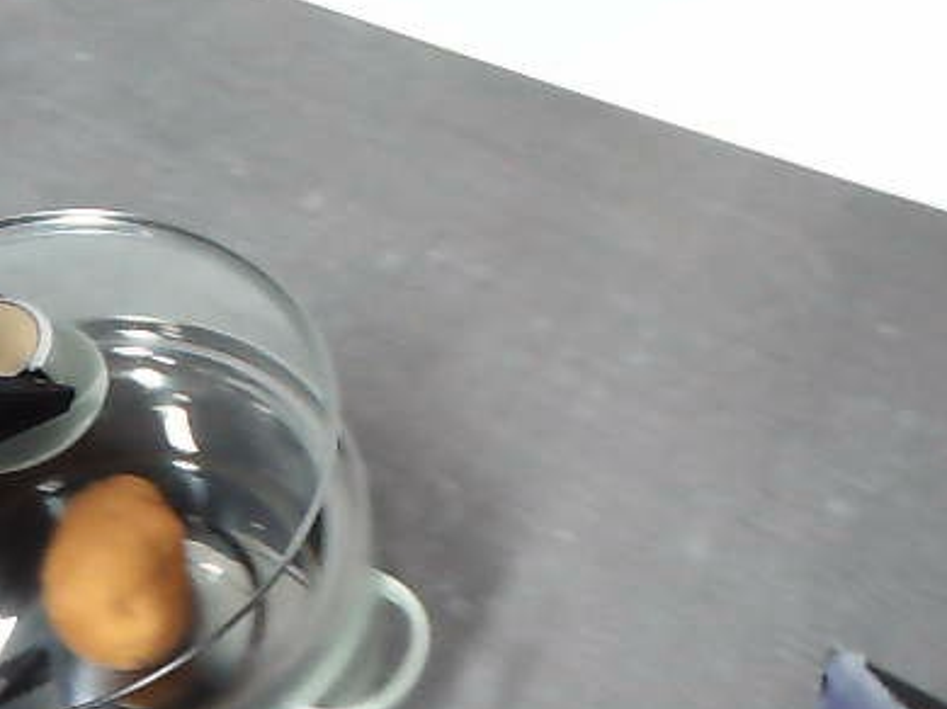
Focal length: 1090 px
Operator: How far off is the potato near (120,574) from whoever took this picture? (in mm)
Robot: Around 484mm.
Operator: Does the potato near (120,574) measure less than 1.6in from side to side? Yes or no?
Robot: No.
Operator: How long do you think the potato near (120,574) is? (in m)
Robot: Around 0.091m.
